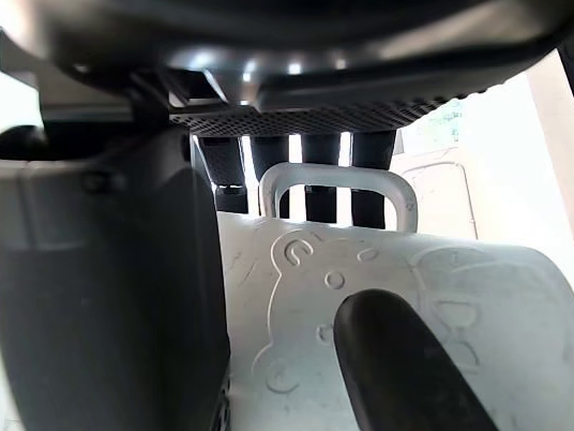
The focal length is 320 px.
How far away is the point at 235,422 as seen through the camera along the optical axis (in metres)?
0.067

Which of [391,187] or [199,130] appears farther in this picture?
[391,187]

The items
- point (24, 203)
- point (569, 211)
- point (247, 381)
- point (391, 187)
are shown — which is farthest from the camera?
point (569, 211)

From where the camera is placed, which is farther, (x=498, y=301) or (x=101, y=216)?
(x=498, y=301)

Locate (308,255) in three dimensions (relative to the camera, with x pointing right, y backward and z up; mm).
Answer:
(6, -83, -10)

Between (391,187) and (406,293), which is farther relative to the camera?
(391,187)

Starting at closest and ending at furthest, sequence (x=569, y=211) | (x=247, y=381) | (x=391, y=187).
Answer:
(x=247, y=381) → (x=391, y=187) → (x=569, y=211)

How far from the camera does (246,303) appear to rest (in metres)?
0.076

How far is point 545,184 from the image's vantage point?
15.34 inches

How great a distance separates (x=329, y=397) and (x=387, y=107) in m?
0.062

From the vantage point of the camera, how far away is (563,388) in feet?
0.203

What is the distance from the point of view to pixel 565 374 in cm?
6.3

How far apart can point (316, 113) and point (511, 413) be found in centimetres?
7.5

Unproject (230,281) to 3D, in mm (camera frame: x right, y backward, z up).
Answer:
(-14, -80, -16)

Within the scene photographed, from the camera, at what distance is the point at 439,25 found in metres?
0.044

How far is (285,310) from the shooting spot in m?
0.073

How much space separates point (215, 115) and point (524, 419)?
89 millimetres

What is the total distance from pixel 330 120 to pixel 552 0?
4.8cm

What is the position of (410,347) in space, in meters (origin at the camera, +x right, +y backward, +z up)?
(0.021, -0.054, -0.023)

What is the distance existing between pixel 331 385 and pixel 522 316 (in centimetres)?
4.3

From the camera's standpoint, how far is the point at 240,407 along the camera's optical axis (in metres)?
0.067

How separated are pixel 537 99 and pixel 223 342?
0.503 meters

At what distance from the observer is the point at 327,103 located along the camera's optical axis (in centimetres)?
6.1
